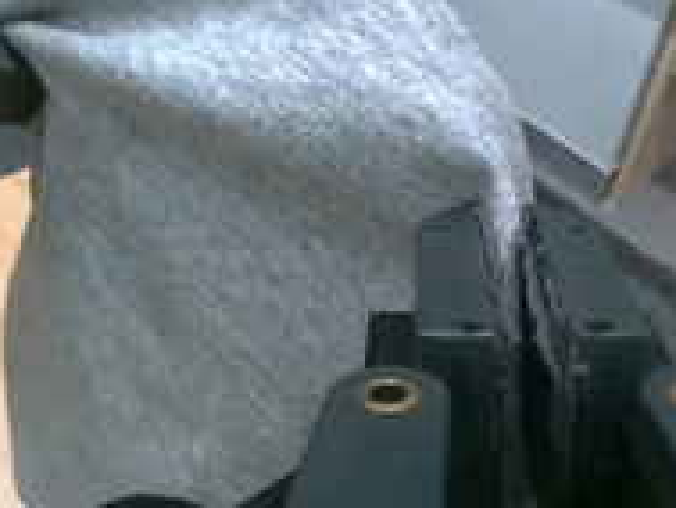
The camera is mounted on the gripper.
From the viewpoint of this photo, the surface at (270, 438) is 16 centimetres away.
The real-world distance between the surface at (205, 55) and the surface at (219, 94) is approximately 1 centimetre.
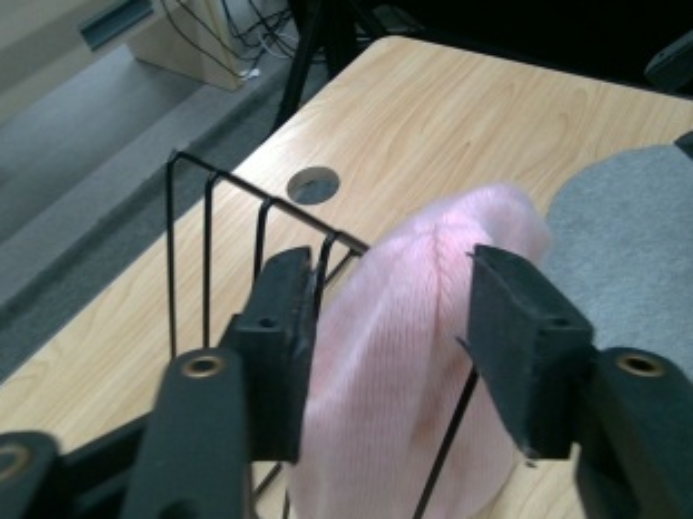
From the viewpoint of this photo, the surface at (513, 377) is 8 centimetres away.
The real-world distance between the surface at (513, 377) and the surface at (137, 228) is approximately 135 centimetres.
